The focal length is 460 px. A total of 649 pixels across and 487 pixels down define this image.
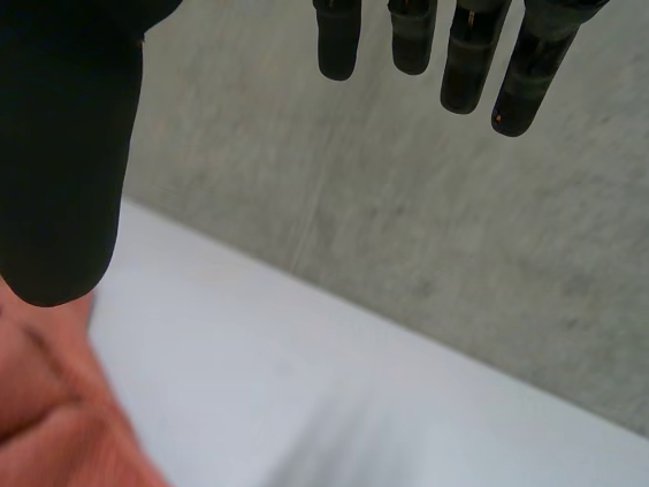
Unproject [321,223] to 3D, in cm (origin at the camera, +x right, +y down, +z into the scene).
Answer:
(-0.5, -3.2, 73.0)

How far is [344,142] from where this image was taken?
0.694 metres

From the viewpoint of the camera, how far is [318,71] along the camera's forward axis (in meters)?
0.688

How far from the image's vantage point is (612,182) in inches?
22.84

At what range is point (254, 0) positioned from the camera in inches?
27.69

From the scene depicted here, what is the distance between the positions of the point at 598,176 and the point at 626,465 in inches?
13.74

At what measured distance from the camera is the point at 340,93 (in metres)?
0.683

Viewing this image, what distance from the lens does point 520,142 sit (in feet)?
1.998

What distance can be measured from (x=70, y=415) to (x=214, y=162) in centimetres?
55.2

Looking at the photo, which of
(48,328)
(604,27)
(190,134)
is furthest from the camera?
(190,134)

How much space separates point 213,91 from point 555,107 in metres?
0.522

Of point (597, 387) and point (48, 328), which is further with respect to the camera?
point (597, 387)

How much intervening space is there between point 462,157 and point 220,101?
40.4 cm

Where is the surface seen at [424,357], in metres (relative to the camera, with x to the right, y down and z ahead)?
(0.140, 0.160, 0.641)

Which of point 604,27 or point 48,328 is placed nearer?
point 48,328

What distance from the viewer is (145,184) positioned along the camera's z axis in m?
0.838

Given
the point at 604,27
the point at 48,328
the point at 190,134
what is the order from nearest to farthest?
the point at 48,328 < the point at 604,27 < the point at 190,134

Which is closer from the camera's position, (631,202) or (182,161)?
(631,202)

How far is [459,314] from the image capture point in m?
0.679

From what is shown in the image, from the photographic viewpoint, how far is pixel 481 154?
2.063 feet

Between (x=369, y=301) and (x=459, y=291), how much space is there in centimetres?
13.9

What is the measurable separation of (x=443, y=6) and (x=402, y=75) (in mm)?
104

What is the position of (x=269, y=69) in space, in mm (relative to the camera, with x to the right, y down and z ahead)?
(-87, -277, 715)
